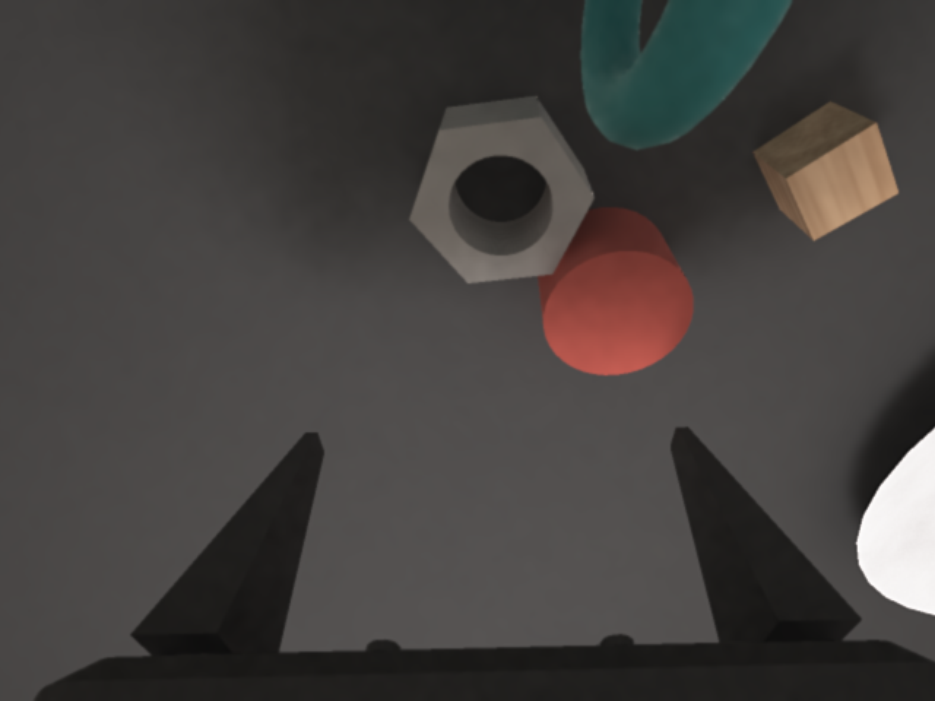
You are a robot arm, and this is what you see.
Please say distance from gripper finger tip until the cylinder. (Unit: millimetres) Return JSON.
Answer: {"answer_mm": 47}
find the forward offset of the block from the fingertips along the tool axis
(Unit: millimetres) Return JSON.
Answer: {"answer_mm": 28}
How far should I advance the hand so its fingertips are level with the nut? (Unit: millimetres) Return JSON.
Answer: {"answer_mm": 37}
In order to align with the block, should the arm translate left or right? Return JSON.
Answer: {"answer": "right"}
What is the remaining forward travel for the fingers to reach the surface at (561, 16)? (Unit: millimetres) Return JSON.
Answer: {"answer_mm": 50}
